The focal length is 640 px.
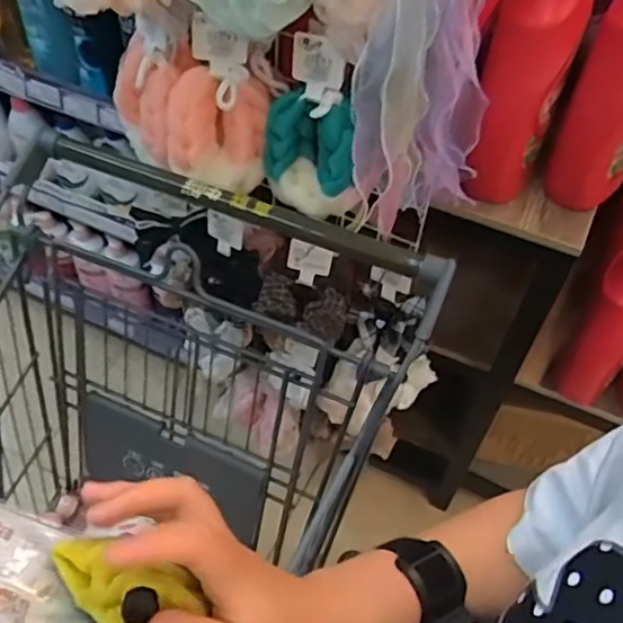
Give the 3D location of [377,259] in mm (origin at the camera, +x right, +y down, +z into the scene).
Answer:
(70, -55, 669)

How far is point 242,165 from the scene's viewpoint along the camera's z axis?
32.47 inches

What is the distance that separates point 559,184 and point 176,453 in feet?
2.038

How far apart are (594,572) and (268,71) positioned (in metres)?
0.642

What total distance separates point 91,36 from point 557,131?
74.2 centimetres

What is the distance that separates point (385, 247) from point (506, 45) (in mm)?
251

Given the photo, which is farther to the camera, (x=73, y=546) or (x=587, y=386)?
(x=587, y=386)

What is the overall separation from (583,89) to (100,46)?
753mm

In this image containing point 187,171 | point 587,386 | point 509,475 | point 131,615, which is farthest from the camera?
point 509,475

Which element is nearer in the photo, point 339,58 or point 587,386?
point 339,58

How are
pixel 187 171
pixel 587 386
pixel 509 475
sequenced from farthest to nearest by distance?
pixel 509 475 → pixel 587 386 → pixel 187 171

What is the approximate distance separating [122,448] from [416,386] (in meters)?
0.484

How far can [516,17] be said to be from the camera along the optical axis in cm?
65.4

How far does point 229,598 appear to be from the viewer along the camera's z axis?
0.969ft

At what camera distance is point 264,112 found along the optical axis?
745 mm

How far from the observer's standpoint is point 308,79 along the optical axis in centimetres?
69.7

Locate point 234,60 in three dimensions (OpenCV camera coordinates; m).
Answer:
(-0.086, -0.282, 0.714)

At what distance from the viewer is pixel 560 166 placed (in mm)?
813

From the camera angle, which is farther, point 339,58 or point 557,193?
point 557,193

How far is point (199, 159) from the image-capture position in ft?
2.566

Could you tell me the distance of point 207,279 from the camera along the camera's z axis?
3.244 ft

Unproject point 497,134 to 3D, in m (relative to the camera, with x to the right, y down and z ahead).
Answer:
(0.219, -0.209, 0.751)

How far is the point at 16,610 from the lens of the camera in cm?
28.4
